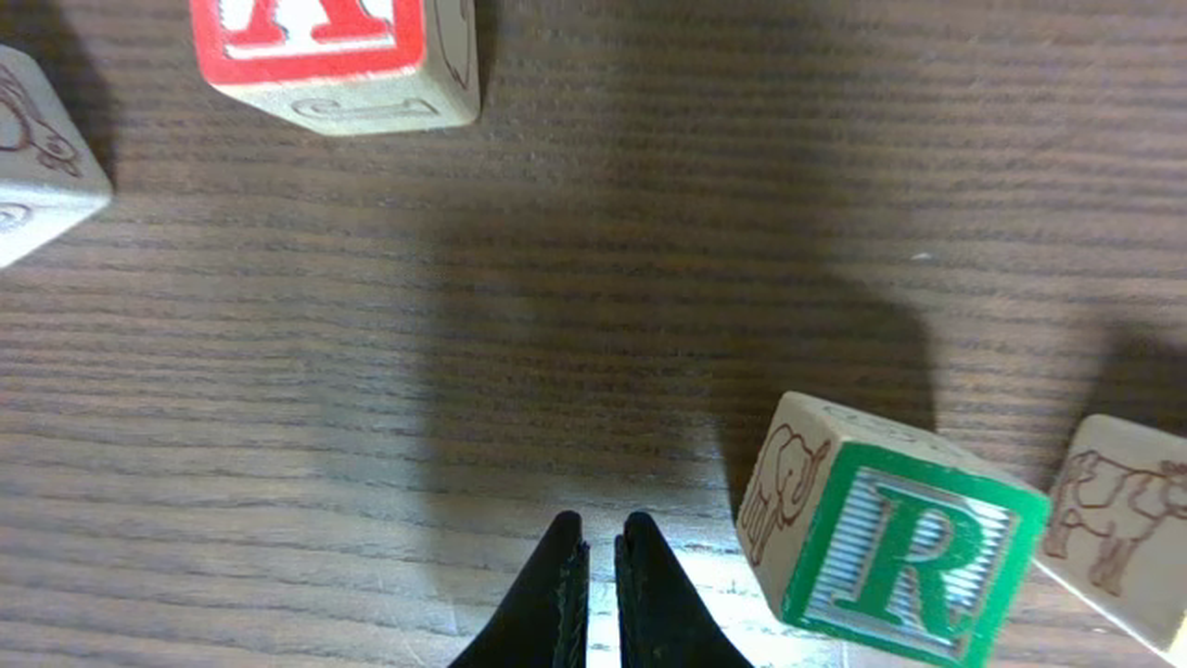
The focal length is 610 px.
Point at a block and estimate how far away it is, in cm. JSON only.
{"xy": [353, 65], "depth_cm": 7.6}
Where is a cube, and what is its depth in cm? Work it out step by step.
Location: (1115, 540)
Opposite edges: (1112, 418), (1112, 618)
Size in pixels = 618 − 418 = 200 px
Physical size ≈ 3.2 cm
Depth = focal length × physical size / size in pixels = 610 × 3.2 / 200 = 9.8 cm
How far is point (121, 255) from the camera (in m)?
0.111
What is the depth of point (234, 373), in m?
0.112
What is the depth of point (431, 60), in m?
0.078
